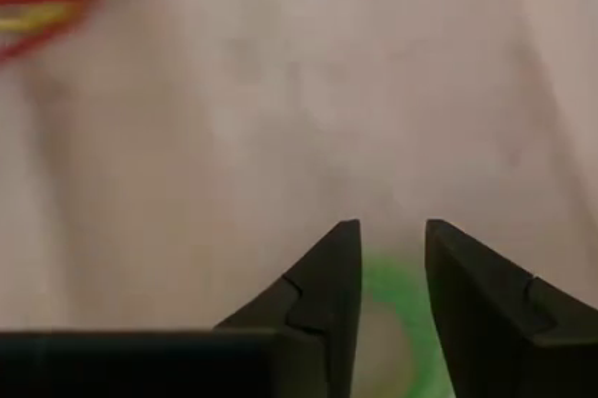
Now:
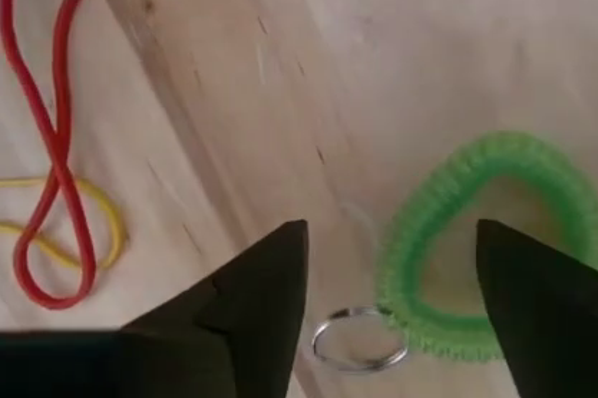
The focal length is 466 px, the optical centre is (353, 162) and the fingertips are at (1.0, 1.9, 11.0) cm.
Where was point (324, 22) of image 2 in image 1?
[224, 140]
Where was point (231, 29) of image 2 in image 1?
[138, 129]
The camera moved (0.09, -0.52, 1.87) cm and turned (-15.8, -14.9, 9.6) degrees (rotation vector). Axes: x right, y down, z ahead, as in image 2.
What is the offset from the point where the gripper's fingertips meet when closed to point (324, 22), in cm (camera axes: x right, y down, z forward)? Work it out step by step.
Same point in image 1: (224, 140)
Lens distortion: small
Without the rotation = (224, 140) rotated by (15.8, 14.9, -9.6) degrees = (333, 22)
Shift in x = 333 - 324 = 9 px, too small to triangulate
Depth by eye ≈ 11.1 cm
Right of the camera = (x - centre x) · depth / focal length = (324 - 353) · 11.1 / 466 = -0.7 cm
Down from the camera = (y - centre y) · depth / focal length = (22 - 162) · 11.1 / 466 = -3.3 cm
Offset = (right, down, depth) - fingertips = (-0.7, -3.3, 11.1) - (1.0, 1.9, 11.0) = (-1.7, -5.2, 0.1) cm
Between the fingers? no
